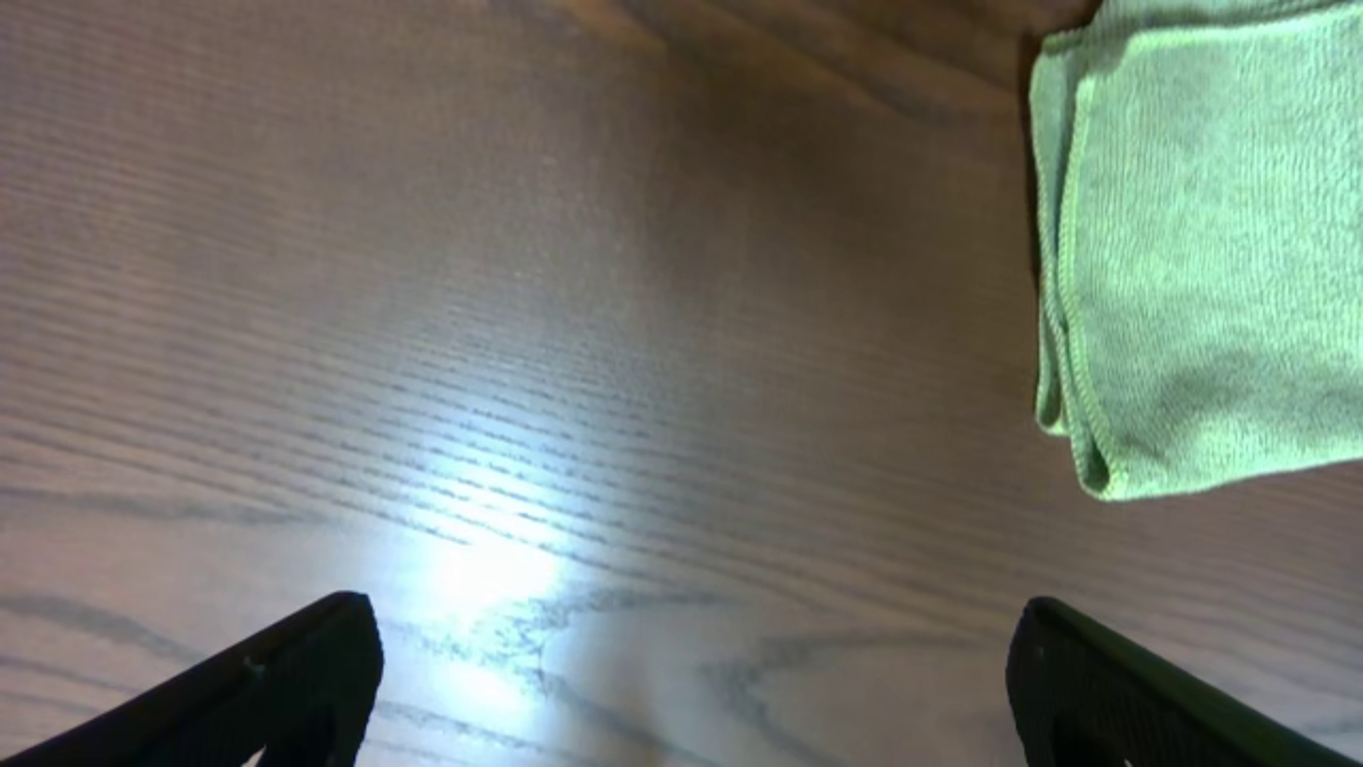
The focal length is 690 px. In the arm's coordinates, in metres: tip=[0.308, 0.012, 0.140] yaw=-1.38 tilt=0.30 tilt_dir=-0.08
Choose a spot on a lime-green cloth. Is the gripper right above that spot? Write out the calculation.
Lime-green cloth: pixel (1200, 94)
Spot straight below the gripper: (648, 409)
Offset right in the image ≈ 0.182 m
Offset up in the image ≈ 0.107 m
Image right, in the arm's axes = (cos(yaw), sin(yaw)) = (cos(-1.38), sin(-1.38)) = (0.190, -0.982)
Image up, in the arm's axes = (-sin(yaw), cos(yaw)) = (0.982, 0.190)
Move = offset right × image right + offset up × image up = 0.182 × (0.190, -0.982) + 0.107 × (0.982, 0.190) = (0.140, -0.158) m
Target = tip + move = (0.308, 0.012) + (0.140, -0.158) = (0.448, -0.146) m
Distance to move = √(0.140² + (-0.158)²) = 0.211 m
Lined up (within 0.02 m)? 0.211 ≥ 0.02, so no
